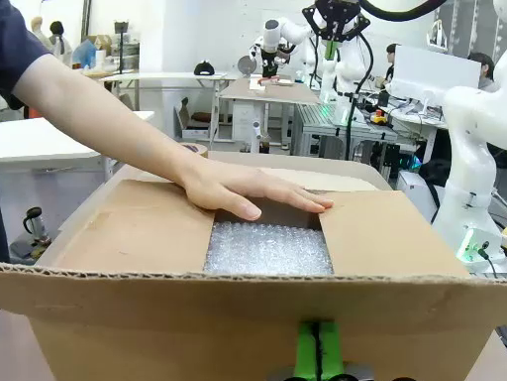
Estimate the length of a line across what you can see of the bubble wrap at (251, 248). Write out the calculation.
Real span ≈ 10.6 cm
Edge pixels: (209, 247), (327, 250)
Apparent span = √((327 - 209)² + (250 - 247)²) = 118 px
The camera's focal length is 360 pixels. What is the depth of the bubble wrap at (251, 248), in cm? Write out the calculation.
Distance = focal length × real span / apparent span = 360 × 10.6 / 118 = 32.3 cm
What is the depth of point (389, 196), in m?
0.44
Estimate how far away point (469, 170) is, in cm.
70.2
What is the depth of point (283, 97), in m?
2.01
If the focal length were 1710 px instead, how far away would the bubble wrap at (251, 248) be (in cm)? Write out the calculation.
Distance = focal length × real span / apparent span = 1710 × 10.6 / 118 = 153.6 cm
